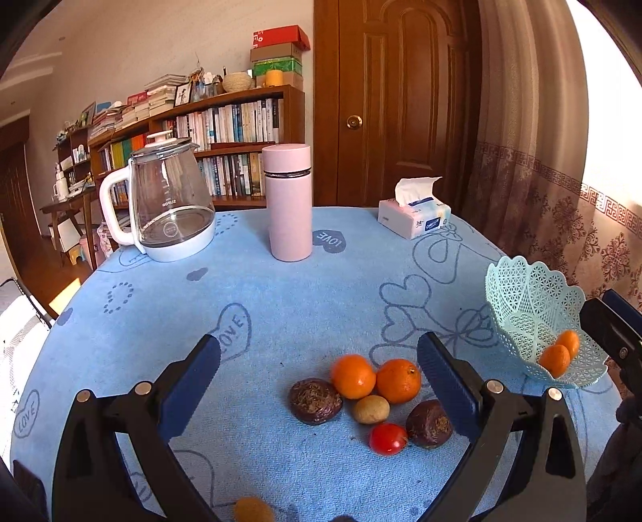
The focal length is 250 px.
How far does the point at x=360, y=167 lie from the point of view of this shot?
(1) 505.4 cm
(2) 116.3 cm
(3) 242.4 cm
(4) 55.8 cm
2
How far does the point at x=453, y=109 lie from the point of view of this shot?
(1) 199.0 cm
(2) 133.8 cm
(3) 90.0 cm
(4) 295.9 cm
3
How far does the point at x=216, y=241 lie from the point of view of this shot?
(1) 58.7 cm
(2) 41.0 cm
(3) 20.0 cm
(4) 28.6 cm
2
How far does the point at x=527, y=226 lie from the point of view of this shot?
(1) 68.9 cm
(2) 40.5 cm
1
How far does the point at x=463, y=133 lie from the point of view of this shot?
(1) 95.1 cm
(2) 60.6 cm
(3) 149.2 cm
1
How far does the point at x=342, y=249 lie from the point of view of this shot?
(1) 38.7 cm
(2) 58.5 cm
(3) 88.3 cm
1
